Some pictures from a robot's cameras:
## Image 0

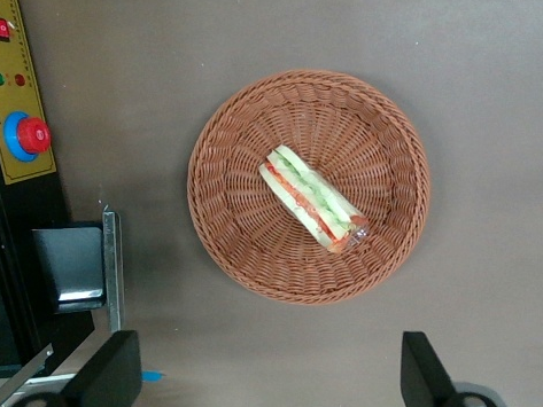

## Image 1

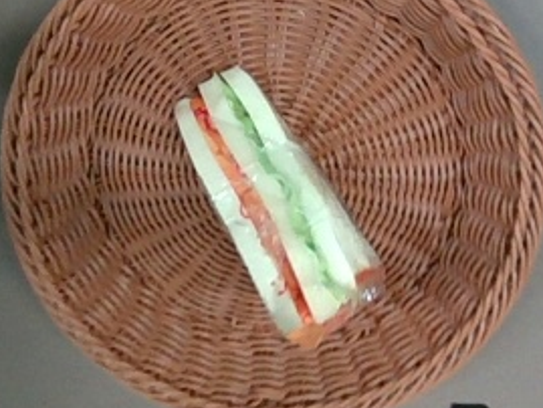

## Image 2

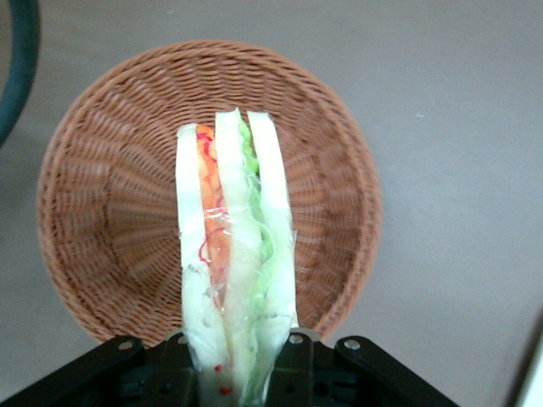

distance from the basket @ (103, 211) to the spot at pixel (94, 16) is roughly 7.7 inches
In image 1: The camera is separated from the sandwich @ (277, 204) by 15.1 inches.
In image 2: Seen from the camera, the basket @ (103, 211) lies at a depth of 12.7 inches.
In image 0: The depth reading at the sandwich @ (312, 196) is 19.7 inches.
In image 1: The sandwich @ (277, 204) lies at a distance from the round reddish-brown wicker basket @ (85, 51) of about 5.4 inches.
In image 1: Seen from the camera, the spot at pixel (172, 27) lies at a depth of 17.1 inches.
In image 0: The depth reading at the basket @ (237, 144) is 22.6 inches.
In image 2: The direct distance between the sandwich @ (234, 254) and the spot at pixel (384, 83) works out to 11.0 inches.
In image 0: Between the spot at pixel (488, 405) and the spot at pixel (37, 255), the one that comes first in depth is the spot at pixel (488, 405).
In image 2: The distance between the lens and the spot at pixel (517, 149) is 12.9 inches.
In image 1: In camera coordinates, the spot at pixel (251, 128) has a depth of 16.0 inches.
